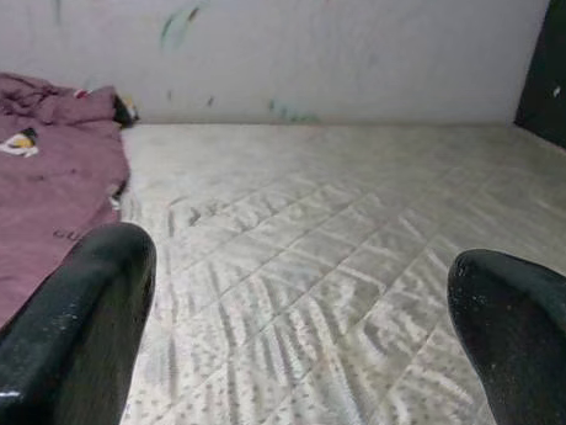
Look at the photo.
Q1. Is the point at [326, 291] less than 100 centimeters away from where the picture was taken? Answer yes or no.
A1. yes

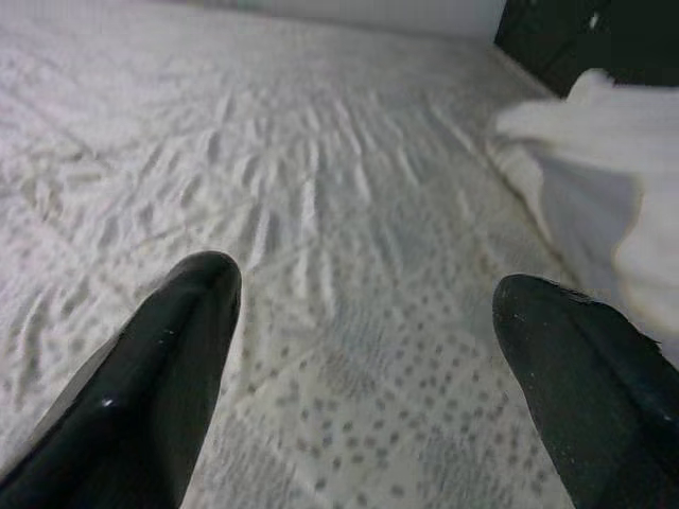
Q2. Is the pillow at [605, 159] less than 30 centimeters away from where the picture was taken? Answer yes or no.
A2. no

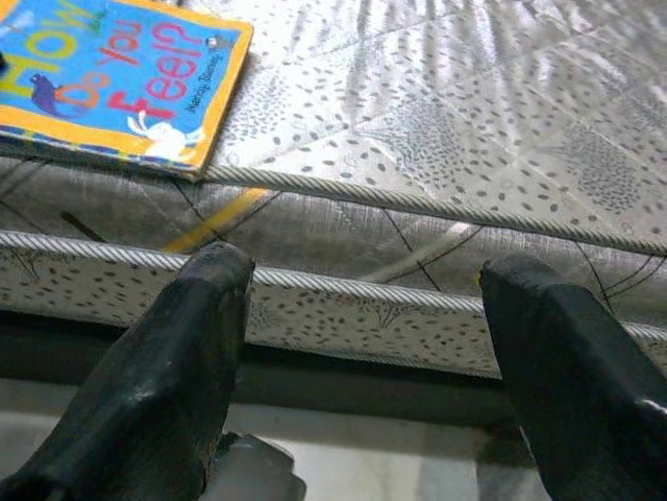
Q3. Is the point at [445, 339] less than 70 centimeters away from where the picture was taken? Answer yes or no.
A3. yes

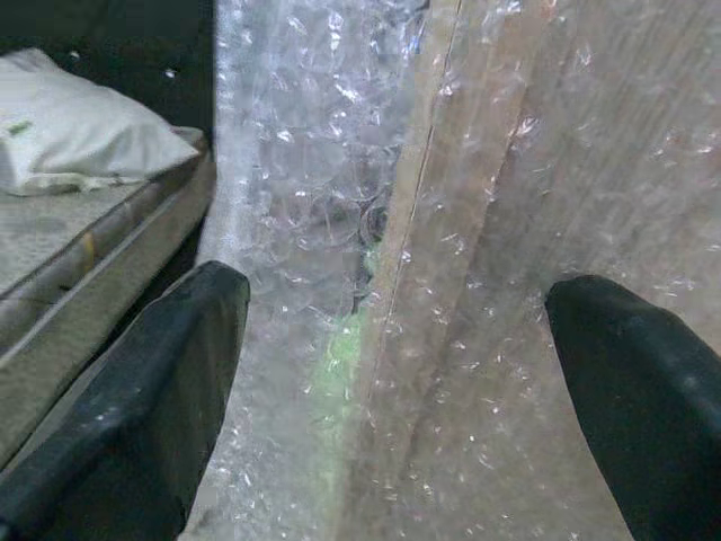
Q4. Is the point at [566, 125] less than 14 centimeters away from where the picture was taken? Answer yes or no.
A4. yes

